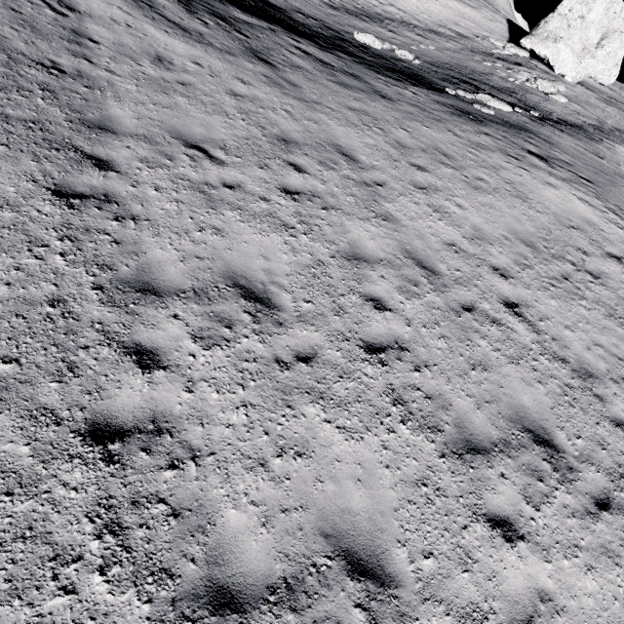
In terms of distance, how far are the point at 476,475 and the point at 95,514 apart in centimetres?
525

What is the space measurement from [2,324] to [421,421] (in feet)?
20.1

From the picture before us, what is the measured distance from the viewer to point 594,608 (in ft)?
14.9

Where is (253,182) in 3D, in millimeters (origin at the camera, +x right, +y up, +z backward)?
(-1320, 2892, -6984)

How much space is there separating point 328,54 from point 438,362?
15.2m

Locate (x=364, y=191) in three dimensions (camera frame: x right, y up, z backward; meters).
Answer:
(1.37, 3.15, -8.17)

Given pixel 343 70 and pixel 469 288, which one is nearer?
pixel 469 288

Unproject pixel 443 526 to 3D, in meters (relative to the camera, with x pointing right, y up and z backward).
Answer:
(1.87, -3.06, -4.45)

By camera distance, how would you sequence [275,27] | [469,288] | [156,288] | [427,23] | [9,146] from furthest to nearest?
1. [427,23]
2. [275,27]
3. [469,288]
4. [9,146]
5. [156,288]

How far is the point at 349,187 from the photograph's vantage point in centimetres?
805

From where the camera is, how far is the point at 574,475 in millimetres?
5629

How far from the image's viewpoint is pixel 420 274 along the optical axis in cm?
714

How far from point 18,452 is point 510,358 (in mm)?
8095

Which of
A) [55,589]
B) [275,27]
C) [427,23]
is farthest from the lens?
[427,23]

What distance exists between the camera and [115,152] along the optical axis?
618 centimetres

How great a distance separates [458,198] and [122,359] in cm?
954

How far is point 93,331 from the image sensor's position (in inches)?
169

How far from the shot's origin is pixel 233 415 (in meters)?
4.32

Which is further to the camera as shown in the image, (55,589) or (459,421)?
(459,421)

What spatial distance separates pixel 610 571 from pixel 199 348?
7.33 m

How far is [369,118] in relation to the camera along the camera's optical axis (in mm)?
10695

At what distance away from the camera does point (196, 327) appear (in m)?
4.82

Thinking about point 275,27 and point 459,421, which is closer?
point 459,421
